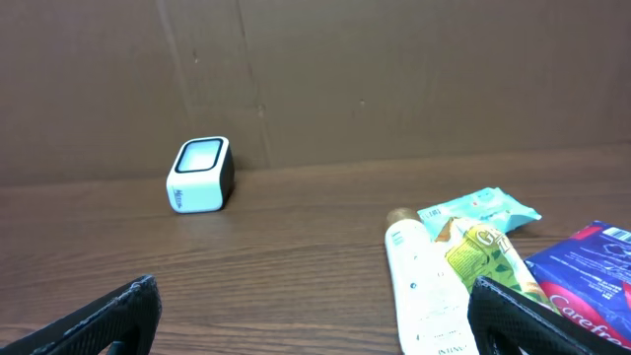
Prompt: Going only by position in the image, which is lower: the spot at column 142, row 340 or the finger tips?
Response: The spot at column 142, row 340.

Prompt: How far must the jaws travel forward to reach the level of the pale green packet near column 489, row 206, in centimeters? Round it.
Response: 27 centimeters.

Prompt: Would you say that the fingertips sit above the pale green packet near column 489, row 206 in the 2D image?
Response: No.

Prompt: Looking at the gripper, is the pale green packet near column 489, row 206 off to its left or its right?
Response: Right.

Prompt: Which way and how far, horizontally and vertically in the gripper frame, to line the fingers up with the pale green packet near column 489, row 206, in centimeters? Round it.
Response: 22 centimeters to the right and 13 centimeters down.

